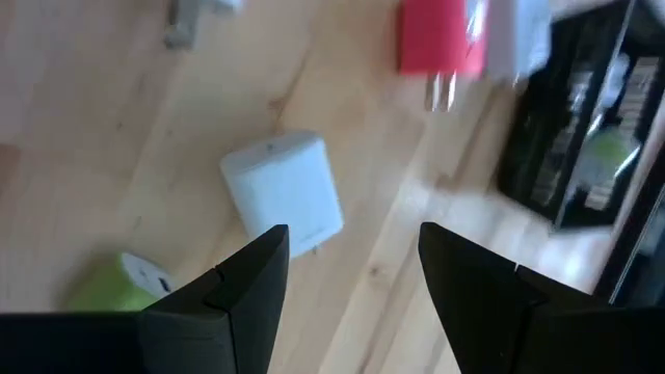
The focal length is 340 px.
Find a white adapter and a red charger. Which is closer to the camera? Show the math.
White adapter: at (277, 175), depth ≈ 12.8 cm
Red charger: at (444, 32), depth ≈ 15.2 cm
Comparison: 12.8 < 15.2
Answer: white adapter
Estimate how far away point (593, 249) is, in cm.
42.1
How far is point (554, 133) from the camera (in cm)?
23.0
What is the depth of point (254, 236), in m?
0.135
